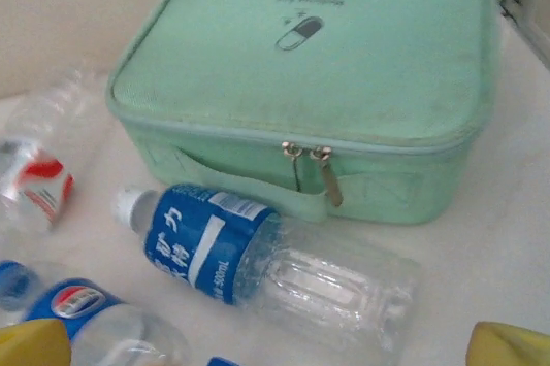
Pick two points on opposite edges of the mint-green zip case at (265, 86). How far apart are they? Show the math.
Actual size: about 25.1 cm
Endpoints: (108, 86), (495, 86)
Size in the image = 495 - 108 = 387 px
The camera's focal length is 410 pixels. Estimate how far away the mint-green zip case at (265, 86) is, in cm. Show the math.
Distance = focal length * actual size / size in the image = 410 * 25.1 / 387 = 26.6 cm
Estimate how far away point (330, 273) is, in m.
0.221
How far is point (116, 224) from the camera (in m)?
0.332
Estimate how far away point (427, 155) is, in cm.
22.3
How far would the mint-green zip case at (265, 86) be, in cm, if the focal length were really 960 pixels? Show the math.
Distance = focal length * actual size / size in the image = 960 * 25.1 / 387 = 62.3 cm
